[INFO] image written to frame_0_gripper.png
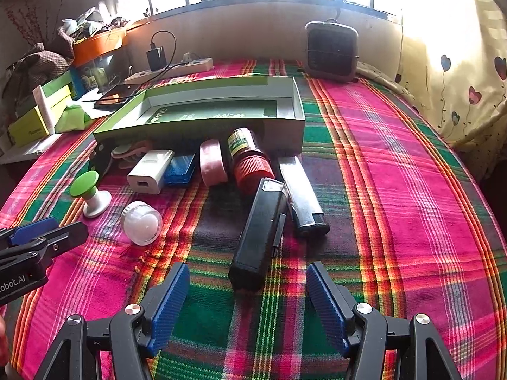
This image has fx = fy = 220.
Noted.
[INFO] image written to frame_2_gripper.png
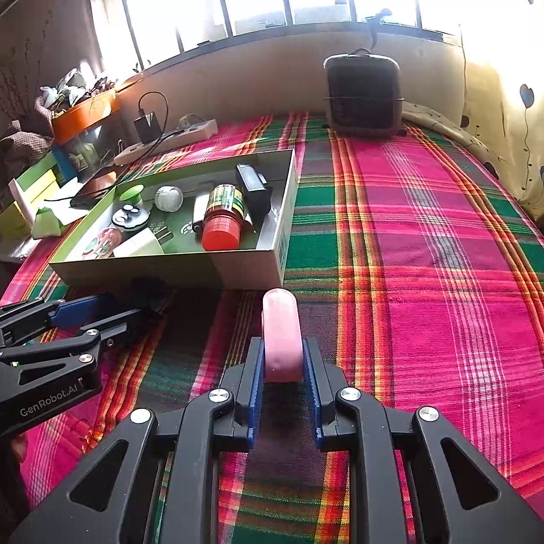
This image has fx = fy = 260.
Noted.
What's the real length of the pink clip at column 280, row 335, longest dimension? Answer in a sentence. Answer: At its longest, the pink clip at column 280, row 335 measures roughly 4.6 cm.
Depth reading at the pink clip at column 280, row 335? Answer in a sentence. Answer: The distance from the camera to the pink clip at column 280, row 335 comes out to 11.5 cm.
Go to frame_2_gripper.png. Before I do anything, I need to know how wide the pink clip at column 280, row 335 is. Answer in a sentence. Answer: The width of the pink clip at column 280, row 335 is 1.7 cm.
